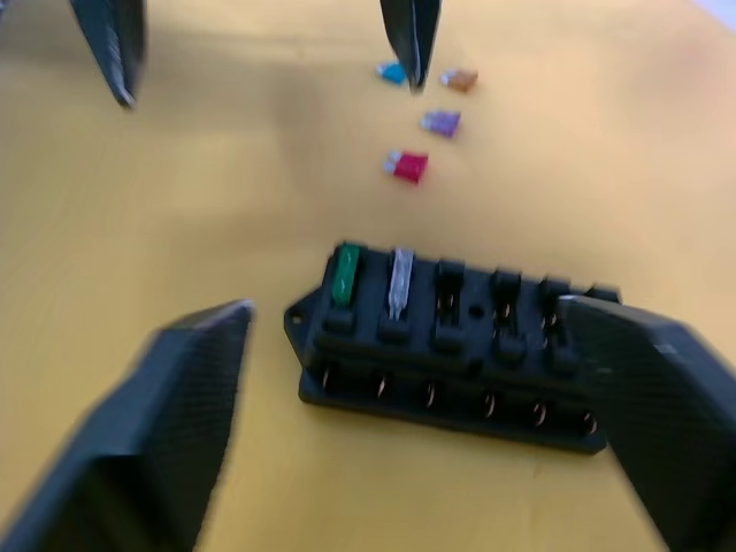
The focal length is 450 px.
In this image, the depth of point column 345, row 404 is roughly 14.0cm.
From the viewpoint of this photo, point column 537, row 395 is 13.7cm away.
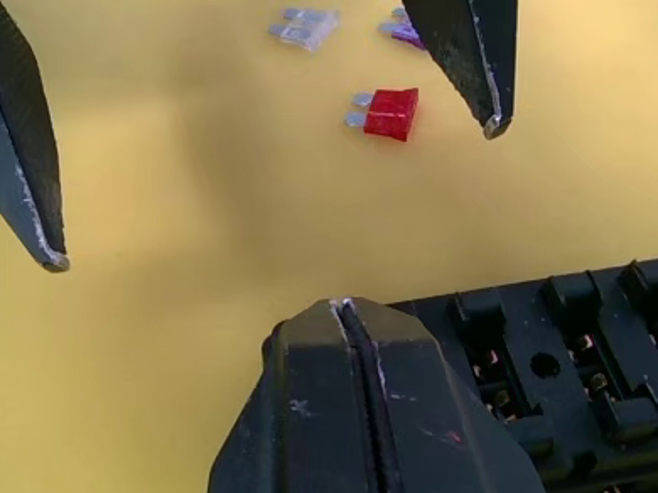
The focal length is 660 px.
In this image, the depth of point column 51, row 215 is roughly 10.2cm.
From the viewpoint of this photo, the red fuse at pixel column 387, row 115 is 19.0cm away.
